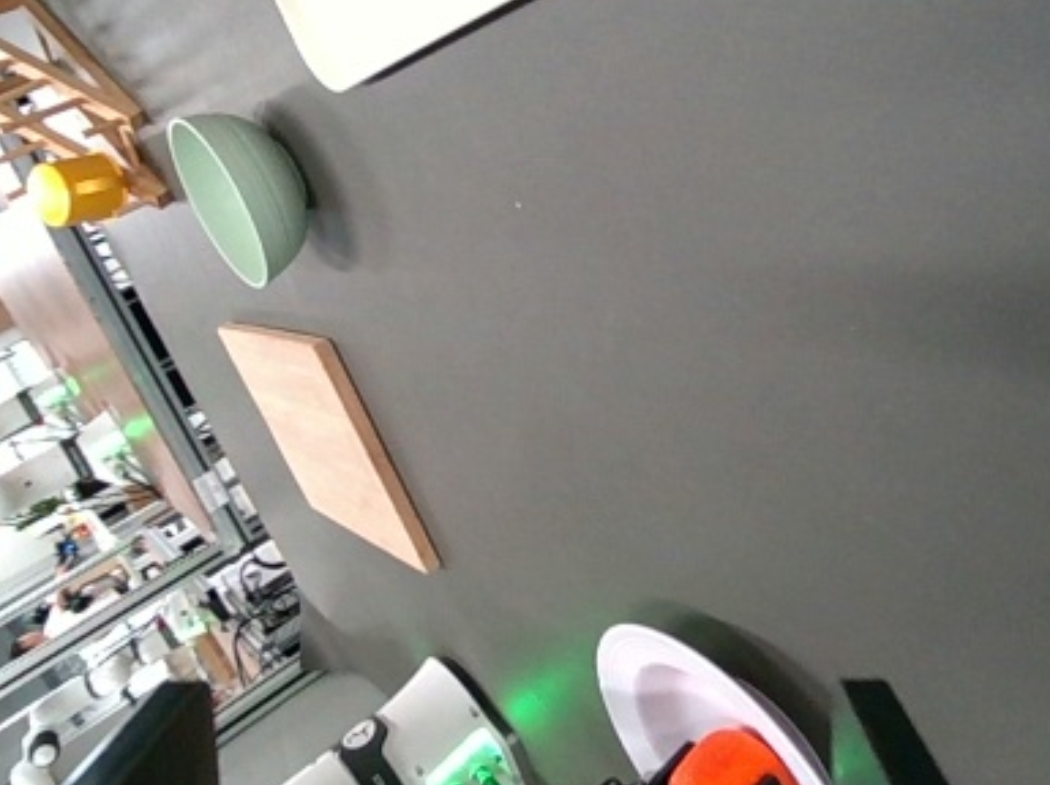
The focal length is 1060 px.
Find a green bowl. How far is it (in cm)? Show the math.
Location: (244, 183)
Endpoints: (205, 116), (287, 263)
Apparent size = sqrt((287 - 205)^2 + (263 - 116)^2) = 168 px
True size ≈ 11.5 cm
Distance from the camera = focal length * true size / apparent size = 1060 * 11.5 / 168 = 72.6 cm
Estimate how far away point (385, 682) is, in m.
1.489
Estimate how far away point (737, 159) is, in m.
0.387
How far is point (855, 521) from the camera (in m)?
0.439
